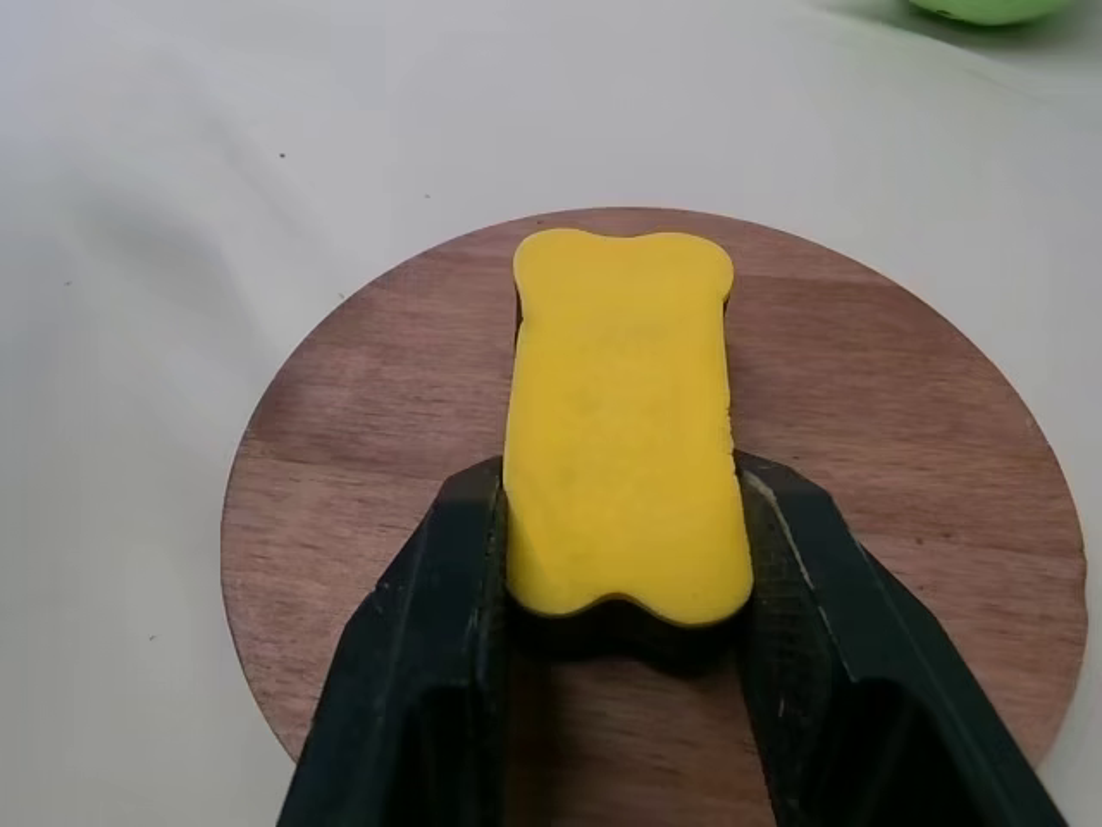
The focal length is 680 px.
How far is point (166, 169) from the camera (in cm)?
19.7
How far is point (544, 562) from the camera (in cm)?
8.0
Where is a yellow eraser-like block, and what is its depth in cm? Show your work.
Location: (622, 486)
Endpoints: (506, 431), (728, 423)
Size in the image = √((728 − 506)² + (431 − 423)²) = 222 px
Actual size ≈ 3.0 cm
Distance from the camera = focal length × actual size ÷ size in the image = 680 × 3.0 ÷ 222 = 9.2 cm
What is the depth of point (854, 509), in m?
0.105
